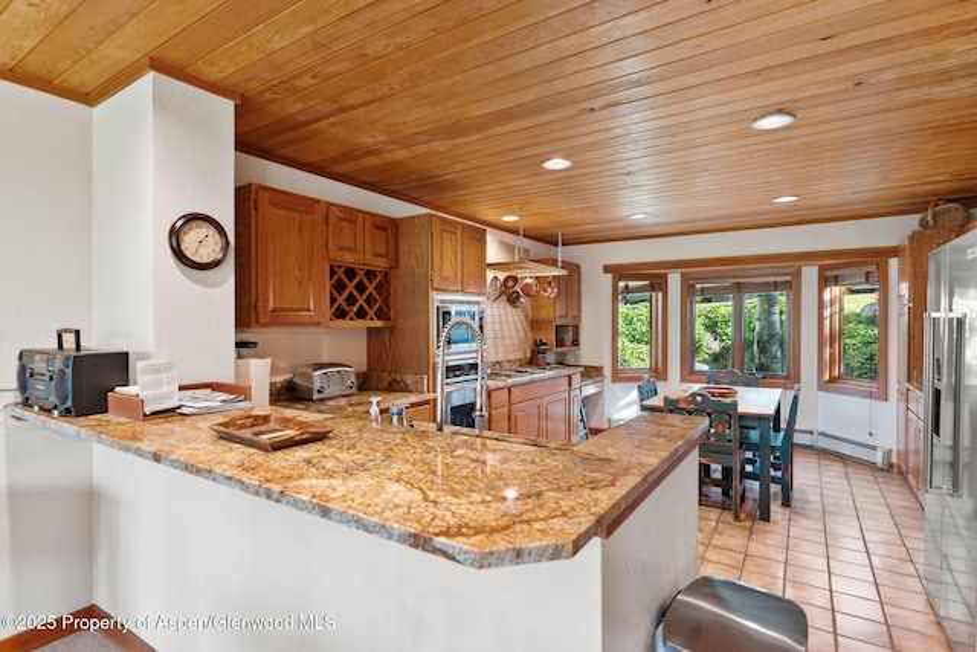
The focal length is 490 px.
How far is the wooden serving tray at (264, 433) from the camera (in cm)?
144.0
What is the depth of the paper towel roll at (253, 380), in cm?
229.3
